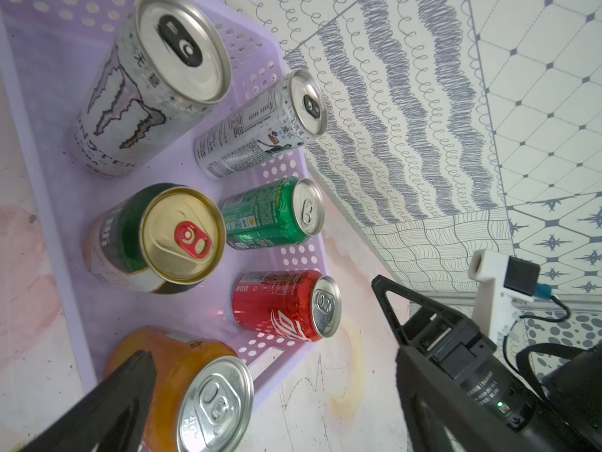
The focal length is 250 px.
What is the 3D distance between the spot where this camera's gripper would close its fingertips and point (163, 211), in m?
0.10

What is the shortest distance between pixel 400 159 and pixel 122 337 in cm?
45.9

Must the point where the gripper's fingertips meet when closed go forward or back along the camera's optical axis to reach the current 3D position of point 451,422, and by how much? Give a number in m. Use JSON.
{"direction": "back", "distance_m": 0.022}

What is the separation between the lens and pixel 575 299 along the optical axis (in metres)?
0.72

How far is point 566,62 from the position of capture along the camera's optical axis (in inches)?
12.25

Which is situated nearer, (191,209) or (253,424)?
(191,209)

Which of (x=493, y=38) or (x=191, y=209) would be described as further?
(x=493, y=38)

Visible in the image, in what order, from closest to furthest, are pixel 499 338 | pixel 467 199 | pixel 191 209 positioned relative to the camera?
pixel 191 209 → pixel 499 338 → pixel 467 199

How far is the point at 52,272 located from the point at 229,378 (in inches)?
6.01

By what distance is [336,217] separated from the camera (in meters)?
0.54

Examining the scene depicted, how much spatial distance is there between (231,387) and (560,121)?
0.49 meters

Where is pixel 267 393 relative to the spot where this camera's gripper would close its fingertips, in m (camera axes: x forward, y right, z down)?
(0.129, -0.021, 0.090)

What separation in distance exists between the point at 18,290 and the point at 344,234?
19.33 inches

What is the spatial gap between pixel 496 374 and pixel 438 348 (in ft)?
0.20

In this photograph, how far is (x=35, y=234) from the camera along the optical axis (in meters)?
0.17

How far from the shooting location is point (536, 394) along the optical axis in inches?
10.42

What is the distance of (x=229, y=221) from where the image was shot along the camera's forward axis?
0.28m

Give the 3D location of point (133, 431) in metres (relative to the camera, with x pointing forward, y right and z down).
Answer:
(0.079, -0.055, 0.063)

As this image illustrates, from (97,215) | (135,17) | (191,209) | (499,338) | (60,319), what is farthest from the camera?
(499,338)

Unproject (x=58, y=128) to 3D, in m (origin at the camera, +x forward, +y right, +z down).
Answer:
(0.185, -0.199, -0.075)

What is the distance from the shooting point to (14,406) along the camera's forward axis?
0.493 ft

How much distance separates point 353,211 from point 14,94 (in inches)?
22.26

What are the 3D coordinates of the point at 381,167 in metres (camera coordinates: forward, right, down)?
(0.484, 0.145, -0.102)

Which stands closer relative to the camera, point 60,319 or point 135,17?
point 135,17

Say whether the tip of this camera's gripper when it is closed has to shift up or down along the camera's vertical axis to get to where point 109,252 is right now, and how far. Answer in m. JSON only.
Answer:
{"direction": "up", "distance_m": 0.034}

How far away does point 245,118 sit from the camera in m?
0.23

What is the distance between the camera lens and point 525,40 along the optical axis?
301 millimetres
